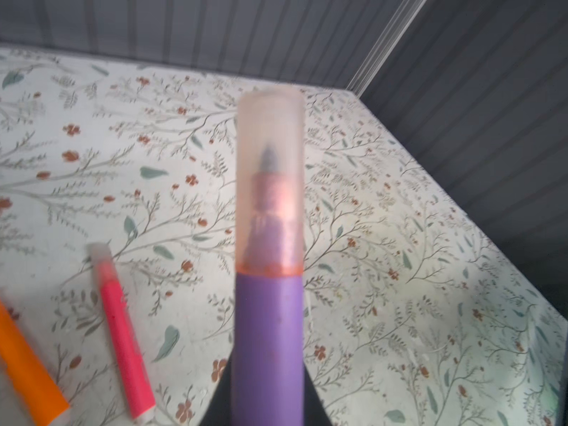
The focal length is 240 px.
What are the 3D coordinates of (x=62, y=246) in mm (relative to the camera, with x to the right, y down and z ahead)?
(-194, 27, 192)

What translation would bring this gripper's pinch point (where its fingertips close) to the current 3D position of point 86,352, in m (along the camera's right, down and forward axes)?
(-0.138, 0.046, 0.072)

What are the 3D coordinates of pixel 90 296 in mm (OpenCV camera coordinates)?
(-160, 64, 184)

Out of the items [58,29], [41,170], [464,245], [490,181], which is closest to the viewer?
[41,170]

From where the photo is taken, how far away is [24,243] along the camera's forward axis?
181 millimetres

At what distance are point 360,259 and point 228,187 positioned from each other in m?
0.211

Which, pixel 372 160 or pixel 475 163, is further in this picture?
pixel 475 163

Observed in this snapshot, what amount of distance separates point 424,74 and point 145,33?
2.212 feet

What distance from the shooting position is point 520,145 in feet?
1.859

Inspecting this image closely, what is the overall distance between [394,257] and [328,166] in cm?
18.5

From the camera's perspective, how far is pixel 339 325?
28.0 centimetres

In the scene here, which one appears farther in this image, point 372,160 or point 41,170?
point 372,160

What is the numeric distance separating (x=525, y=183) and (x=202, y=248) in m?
0.699

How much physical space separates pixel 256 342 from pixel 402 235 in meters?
0.444

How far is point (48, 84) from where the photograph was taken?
27.4 centimetres

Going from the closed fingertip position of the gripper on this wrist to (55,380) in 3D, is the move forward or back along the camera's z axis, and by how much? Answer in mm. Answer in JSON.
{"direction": "forward", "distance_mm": 57}

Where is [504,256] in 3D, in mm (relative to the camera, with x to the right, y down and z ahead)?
(483, 90, 574)

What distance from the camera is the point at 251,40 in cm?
50.2

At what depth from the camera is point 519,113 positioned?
56.0 cm

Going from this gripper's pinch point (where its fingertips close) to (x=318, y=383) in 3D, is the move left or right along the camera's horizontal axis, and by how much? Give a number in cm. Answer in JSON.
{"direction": "right", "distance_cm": 4.1}

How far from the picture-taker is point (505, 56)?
1.834 feet

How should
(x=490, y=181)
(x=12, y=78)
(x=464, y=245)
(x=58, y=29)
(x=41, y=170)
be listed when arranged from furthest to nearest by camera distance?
(x=490, y=181), (x=464, y=245), (x=58, y=29), (x=12, y=78), (x=41, y=170)

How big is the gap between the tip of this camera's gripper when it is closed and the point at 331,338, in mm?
197

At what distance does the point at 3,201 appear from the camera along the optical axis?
0.617 feet

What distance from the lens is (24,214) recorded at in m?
0.191

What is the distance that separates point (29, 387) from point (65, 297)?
2.26 inches

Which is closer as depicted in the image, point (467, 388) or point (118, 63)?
point (467, 388)
